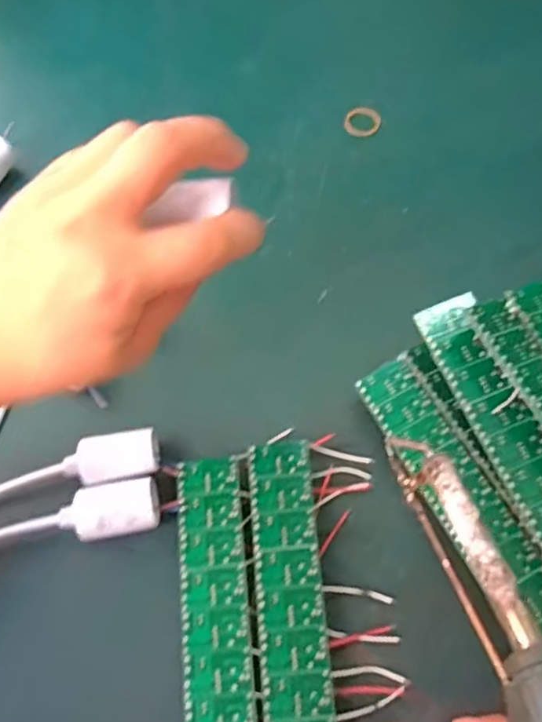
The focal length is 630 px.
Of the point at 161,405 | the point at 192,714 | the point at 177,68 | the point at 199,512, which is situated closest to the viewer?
the point at 192,714

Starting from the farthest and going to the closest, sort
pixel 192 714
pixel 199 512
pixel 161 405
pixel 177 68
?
pixel 177 68 > pixel 161 405 > pixel 199 512 > pixel 192 714

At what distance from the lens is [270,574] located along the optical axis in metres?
0.352

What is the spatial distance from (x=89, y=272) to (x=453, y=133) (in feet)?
1.335

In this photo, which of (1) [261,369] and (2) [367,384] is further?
(1) [261,369]

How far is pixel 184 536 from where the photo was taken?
36.3 cm

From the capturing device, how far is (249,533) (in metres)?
0.363

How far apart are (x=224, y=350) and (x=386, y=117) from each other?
252mm

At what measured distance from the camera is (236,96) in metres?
0.546

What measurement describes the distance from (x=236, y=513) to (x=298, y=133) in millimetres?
322

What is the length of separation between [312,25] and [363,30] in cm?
4.9

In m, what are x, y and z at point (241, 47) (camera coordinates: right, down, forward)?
(-0.027, -0.292, 0.567)

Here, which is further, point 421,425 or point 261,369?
point 261,369

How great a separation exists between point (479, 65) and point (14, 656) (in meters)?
0.578

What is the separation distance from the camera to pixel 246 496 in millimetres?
372

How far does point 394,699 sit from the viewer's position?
13.28 inches

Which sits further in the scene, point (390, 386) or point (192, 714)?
point (390, 386)

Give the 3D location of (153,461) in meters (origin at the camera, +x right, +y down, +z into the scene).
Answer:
(-0.068, 0.058, 0.371)

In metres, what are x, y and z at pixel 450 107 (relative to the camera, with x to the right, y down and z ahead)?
(0.159, -0.225, 0.536)

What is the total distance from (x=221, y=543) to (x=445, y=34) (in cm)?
50.4

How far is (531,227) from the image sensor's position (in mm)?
470

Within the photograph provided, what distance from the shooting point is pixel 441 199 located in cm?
48.7

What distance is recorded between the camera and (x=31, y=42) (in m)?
0.557
